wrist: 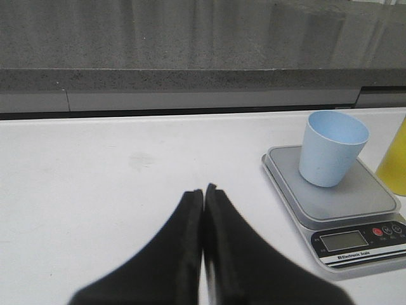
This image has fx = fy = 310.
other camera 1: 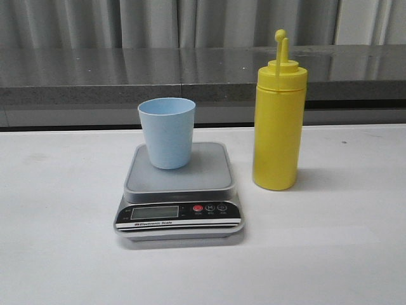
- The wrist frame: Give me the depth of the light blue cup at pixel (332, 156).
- Around 14.8 inches.
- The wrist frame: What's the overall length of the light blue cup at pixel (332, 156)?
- Around 3.9 inches.
